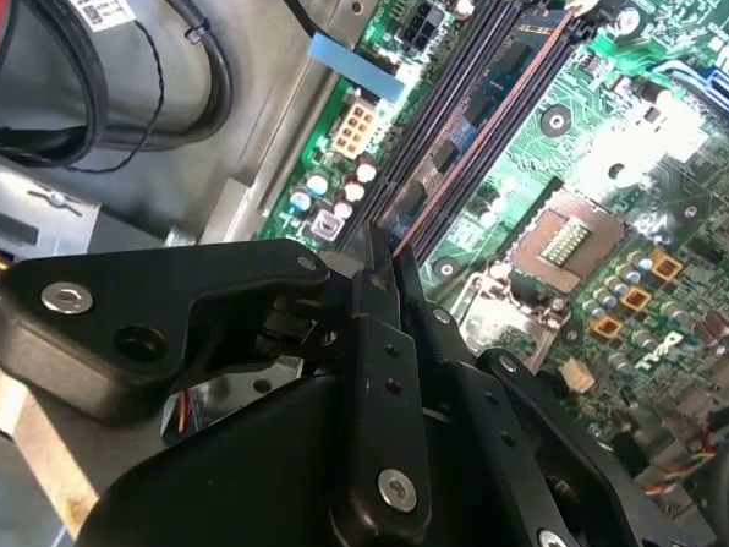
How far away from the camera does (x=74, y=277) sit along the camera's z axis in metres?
0.072

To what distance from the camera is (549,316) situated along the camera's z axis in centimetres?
22.6

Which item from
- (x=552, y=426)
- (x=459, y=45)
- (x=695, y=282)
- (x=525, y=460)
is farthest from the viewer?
(x=695, y=282)

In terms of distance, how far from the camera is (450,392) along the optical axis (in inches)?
3.70

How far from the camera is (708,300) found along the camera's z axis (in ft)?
0.748

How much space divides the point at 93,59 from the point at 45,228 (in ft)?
0.193

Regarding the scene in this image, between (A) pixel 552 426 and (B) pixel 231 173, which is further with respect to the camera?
(B) pixel 231 173

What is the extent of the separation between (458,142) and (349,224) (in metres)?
0.065

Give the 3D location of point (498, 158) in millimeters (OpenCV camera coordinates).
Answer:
(53, -46, 193)

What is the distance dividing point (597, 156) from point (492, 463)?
0.522ft

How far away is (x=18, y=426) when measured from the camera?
67 mm

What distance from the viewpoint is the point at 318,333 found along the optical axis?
0.115 m

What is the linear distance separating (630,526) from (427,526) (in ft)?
0.134

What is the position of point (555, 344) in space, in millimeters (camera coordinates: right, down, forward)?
(95, 35, 240)

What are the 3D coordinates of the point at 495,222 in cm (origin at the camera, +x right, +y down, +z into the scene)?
(5.6, -2.2, 20.7)

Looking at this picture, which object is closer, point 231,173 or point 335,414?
point 335,414

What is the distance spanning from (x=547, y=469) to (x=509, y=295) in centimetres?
12.9

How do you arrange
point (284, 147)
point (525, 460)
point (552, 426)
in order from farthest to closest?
1. point (284, 147)
2. point (552, 426)
3. point (525, 460)

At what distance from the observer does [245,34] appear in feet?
0.599

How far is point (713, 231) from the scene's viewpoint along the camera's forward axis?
0.210 meters

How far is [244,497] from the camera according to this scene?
60 mm

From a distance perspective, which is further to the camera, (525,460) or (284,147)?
(284,147)

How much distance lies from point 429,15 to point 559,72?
53 millimetres
